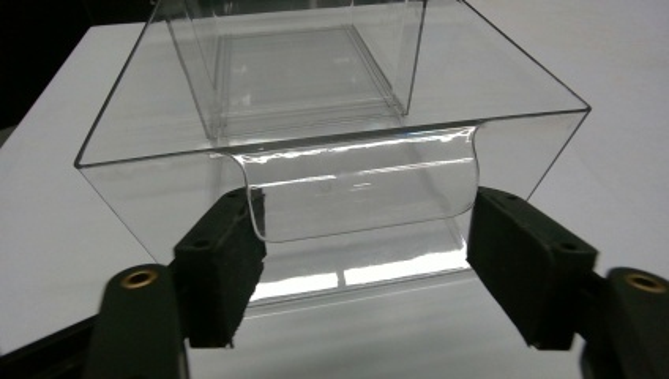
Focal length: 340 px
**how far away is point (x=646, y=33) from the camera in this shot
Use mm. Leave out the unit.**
397

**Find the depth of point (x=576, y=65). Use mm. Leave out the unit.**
346

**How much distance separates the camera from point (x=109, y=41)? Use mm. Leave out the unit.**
405

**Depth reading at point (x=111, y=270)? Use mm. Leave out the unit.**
193

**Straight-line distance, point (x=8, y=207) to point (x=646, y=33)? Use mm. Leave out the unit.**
633

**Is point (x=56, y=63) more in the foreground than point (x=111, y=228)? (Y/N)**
N.

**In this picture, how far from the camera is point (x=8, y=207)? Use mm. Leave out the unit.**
225

